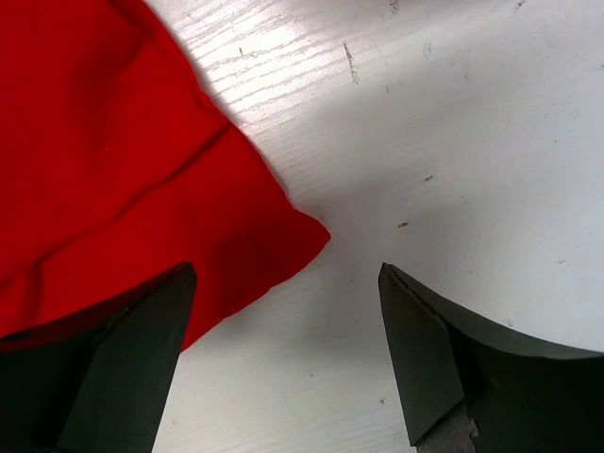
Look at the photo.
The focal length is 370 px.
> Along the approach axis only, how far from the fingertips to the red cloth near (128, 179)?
32 mm
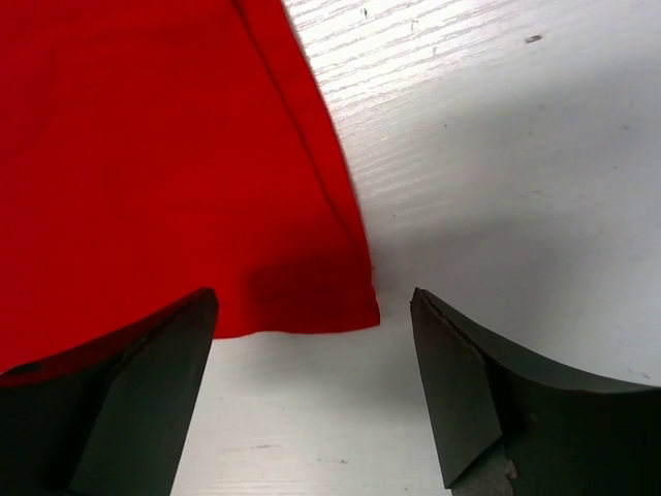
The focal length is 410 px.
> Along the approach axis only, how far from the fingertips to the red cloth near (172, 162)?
48 mm
